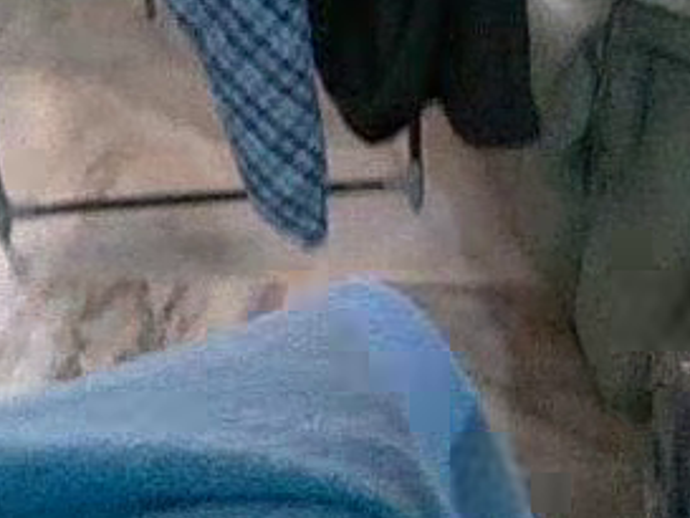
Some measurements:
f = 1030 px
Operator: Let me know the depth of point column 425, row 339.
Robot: Looks like 14cm.
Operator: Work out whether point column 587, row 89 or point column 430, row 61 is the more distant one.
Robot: I'd go with point column 587, row 89.
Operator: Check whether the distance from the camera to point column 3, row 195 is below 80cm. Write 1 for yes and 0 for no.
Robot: 0
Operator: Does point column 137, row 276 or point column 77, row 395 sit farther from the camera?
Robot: Point column 137, row 276 is the farther one.
